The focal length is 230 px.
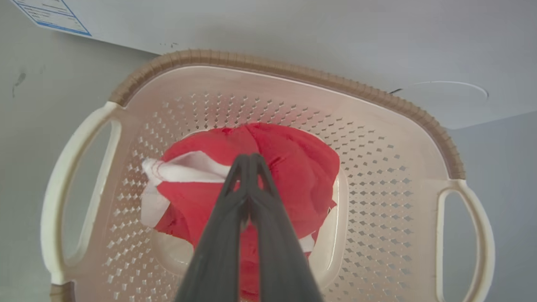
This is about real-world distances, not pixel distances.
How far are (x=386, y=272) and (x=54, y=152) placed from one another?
0.423m

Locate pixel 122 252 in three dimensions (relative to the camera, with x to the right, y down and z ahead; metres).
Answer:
(-0.139, 0.098, 0.218)

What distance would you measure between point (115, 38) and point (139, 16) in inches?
2.86

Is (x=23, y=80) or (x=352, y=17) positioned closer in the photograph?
(x=352, y=17)

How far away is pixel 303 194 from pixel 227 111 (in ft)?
0.417

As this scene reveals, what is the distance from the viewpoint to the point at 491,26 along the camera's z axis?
0.574 feet

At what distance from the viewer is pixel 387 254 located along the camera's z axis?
10.37 inches

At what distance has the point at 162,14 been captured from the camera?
0.224 metres

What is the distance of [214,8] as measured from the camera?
0.674ft

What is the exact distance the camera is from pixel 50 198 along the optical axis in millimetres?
131

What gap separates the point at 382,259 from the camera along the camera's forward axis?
26.7cm

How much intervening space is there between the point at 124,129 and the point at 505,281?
60.3 centimetres

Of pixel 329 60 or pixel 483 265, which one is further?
pixel 329 60

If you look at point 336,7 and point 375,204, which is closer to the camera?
point 336,7

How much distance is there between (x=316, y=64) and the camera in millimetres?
266

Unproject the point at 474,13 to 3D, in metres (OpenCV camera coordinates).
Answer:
(0.147, -0.098, 0.167)

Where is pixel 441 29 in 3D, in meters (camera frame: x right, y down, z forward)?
(0.136, -0.096, 0.186)

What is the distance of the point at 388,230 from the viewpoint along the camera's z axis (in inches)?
10.66

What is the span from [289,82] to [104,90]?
0.868ft

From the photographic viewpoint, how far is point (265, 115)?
0.268 meters

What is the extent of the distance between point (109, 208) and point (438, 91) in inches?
14.18
